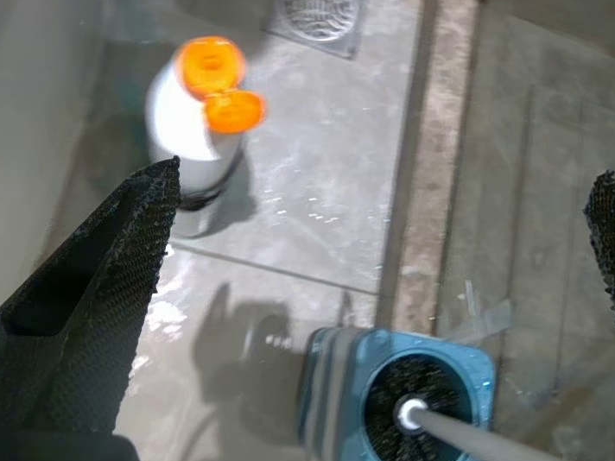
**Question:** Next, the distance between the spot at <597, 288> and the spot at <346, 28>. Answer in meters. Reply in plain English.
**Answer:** Around 0.392 m.

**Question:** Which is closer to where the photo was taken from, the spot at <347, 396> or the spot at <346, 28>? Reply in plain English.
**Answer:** It's the spot at <347, 396>.

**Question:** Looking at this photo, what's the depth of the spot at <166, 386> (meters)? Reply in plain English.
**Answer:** I'd say 0.495 m.

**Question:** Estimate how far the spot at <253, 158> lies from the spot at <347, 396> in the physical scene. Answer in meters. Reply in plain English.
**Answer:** Somewhere around 0.265 m.

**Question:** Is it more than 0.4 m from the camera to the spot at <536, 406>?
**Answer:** Yes.

